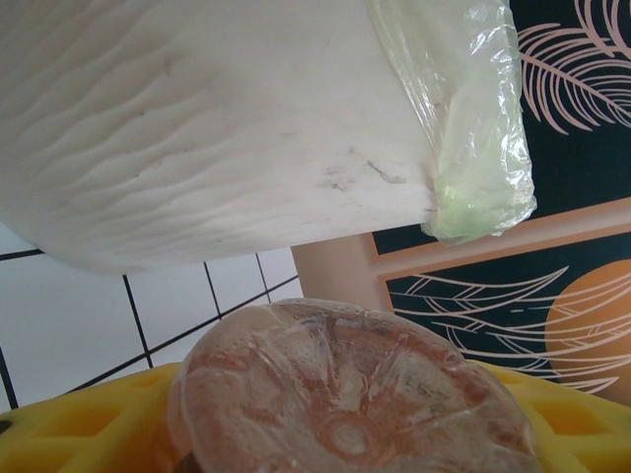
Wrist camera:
<question>Looking from the camera, how much further away is point <367, 89> than point <436, 400>?</question>
<answer>66 mm.</answer>
<question>Looking from the camera, how much further away is point <257, 193> than point <325, 455>?</question>
<answer>123 mm.</answer>
<question>Looking from the camera, how much further away is point <205, 193> than point <153, 405>?</question>
<answer>115 mm.</answer>
